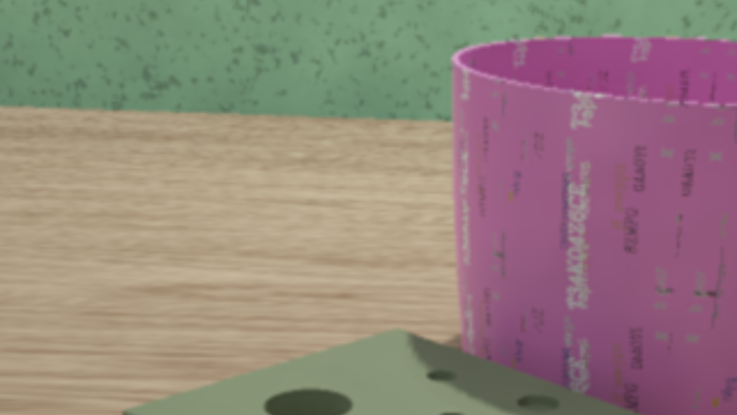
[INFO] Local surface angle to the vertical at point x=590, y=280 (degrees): 3°
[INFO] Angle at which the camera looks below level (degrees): 14°
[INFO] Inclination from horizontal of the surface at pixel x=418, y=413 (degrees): 0°
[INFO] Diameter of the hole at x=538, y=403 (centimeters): 1.2 centimetres
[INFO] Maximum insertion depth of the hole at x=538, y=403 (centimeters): 0.3 centimetres
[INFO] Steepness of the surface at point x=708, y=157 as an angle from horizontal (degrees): 89°
